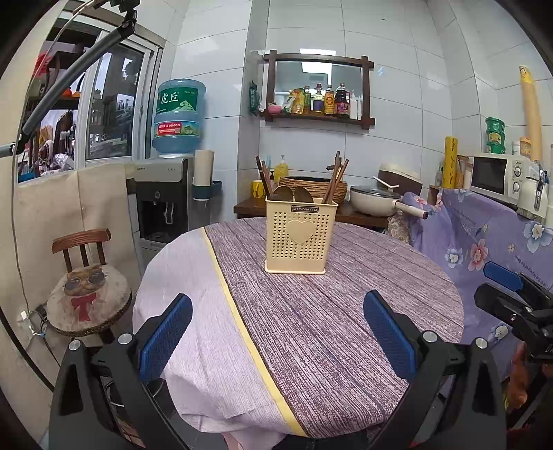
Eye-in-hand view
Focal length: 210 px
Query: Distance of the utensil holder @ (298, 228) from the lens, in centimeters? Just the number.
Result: 41.4
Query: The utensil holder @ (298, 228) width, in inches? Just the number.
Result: 5.2
